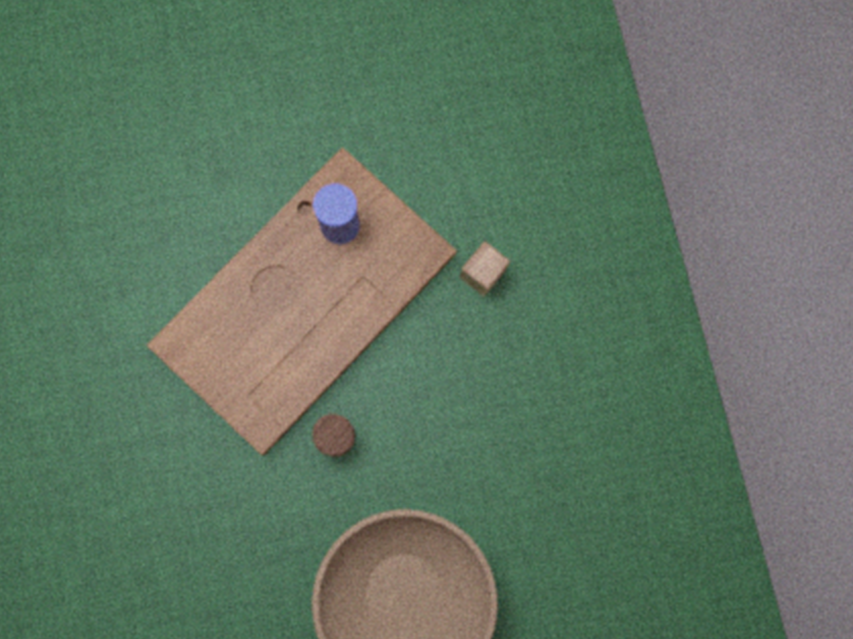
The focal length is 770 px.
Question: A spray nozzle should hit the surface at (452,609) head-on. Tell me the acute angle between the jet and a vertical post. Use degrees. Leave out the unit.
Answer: 44

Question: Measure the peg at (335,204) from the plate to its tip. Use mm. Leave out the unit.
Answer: 44

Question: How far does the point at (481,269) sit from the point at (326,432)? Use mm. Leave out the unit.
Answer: 154

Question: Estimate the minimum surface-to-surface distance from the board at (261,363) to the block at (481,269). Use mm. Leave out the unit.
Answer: 12

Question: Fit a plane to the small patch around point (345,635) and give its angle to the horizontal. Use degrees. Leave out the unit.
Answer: 55

